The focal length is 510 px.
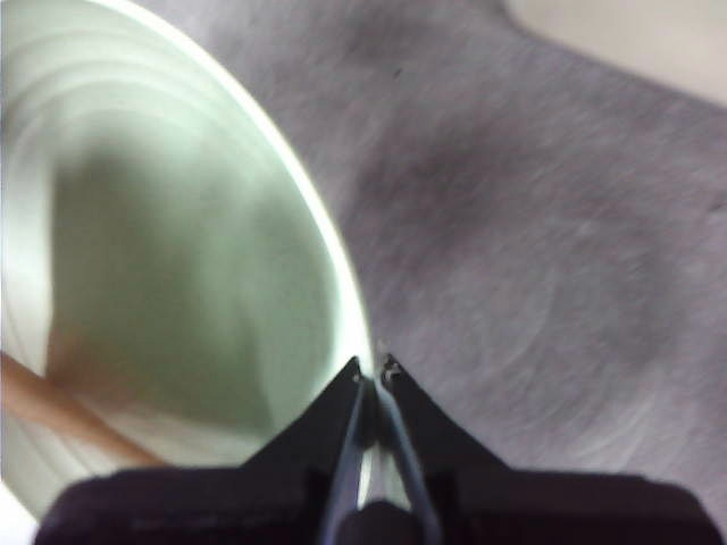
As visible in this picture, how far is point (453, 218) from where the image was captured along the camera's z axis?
27.7 centimetres

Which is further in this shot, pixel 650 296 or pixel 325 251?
pixel 650 296

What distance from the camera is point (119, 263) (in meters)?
0.18

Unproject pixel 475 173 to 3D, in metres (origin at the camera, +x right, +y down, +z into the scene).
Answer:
(0.056, -0.053, 0.277)

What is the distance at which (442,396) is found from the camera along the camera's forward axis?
25.9 cm

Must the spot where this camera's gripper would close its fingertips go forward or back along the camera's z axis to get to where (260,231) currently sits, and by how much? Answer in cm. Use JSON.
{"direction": "forward", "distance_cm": 3.1}

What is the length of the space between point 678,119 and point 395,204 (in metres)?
0.14

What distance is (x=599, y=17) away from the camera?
22.4cm

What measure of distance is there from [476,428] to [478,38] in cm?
22.0

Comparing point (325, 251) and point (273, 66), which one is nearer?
point (325, 251)

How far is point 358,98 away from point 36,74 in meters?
0.20

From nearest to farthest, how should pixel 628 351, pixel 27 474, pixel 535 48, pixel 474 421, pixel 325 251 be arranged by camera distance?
pixel 325 251
pixel 27 474
pixel 628 351
pixel 474 421
pixel 535 48

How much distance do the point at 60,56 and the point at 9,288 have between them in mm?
83

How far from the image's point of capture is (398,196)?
0.30 meters

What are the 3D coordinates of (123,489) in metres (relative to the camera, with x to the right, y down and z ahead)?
(-0.026, 0.023, 0.055)

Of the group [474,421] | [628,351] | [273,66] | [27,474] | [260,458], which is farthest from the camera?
[273,66]

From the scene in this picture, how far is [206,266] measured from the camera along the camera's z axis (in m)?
0.17

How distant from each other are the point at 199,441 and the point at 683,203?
0.735 ft

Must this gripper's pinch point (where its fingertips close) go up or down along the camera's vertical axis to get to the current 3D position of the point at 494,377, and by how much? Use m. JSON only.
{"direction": "down", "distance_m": 0.026}

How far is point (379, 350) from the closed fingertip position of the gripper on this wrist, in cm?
14.9

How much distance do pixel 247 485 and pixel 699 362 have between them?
22.1 centimetres

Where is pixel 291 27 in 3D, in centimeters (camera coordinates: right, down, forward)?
(-5.9, -17.8, 37.7)

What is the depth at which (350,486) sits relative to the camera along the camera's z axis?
97 mm

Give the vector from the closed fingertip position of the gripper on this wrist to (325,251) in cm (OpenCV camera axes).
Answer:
(-1.4, -3.2, 1.9)

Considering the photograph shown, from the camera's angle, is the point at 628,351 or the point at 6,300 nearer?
the point at 6,300

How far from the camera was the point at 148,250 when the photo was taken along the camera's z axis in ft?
0.59

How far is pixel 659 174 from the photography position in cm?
23.7
